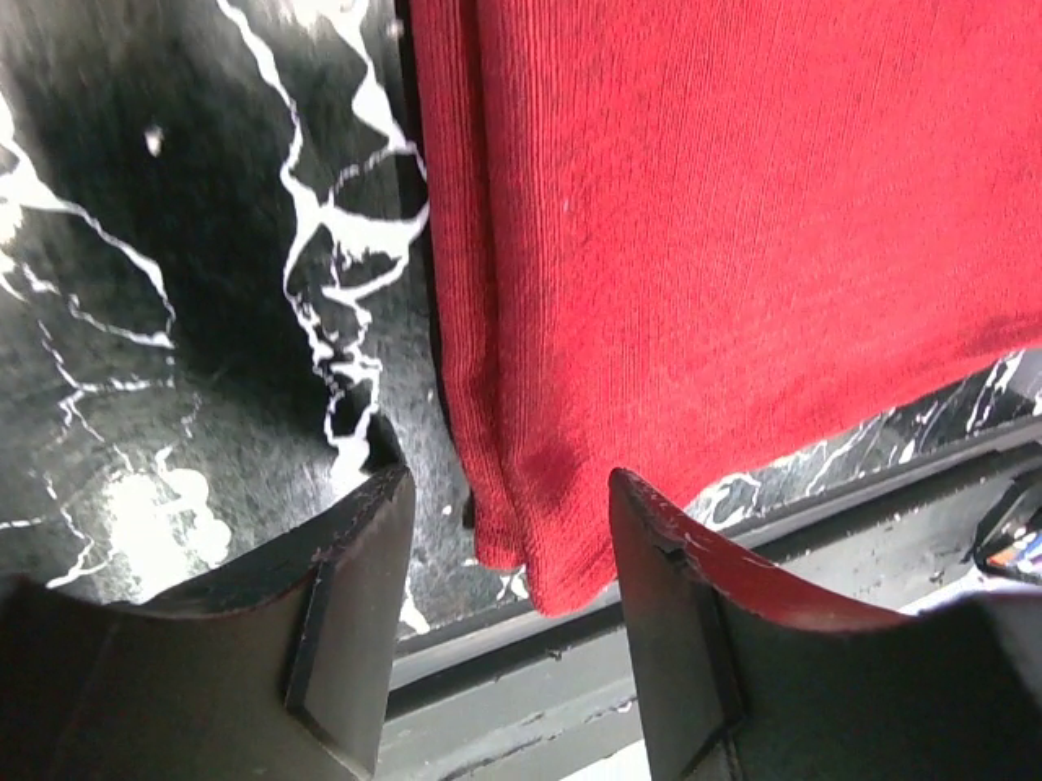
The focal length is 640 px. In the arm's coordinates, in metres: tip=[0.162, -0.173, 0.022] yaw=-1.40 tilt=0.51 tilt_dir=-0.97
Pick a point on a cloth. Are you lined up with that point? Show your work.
Cloth: pixel (733, 226)
Going straight down, the gripper lands at: (515, 478)
Gap right in the picture ≈ 0.060 m
Gap up in the picture ≈ 0.048 m
Picture right, in the arm's axes = (cos(yaw), sin(yaw)) = (cos(-1.40), sin(-1.40)) = (0.170, -0.985)
Picture up, in the arm's axes = (-sin(yaw), cos(yaw)) = (0.985, 0.170)
Move = gap right × picture right + gap up × picture up = 0.060 × (0.170, -0.985) + 0.048 × (0.985, 0.170) = (0.057, -0.051) m
Target = tip + move = (0.162, -0.173) + (0.057, -0.051) = (0.219, -0.224) m
Length of the move = √(0.057² + (-0.051)²) = 0.076 m
Lined up (within 0.02 m)? 0.076 ≥ 0.02, so no
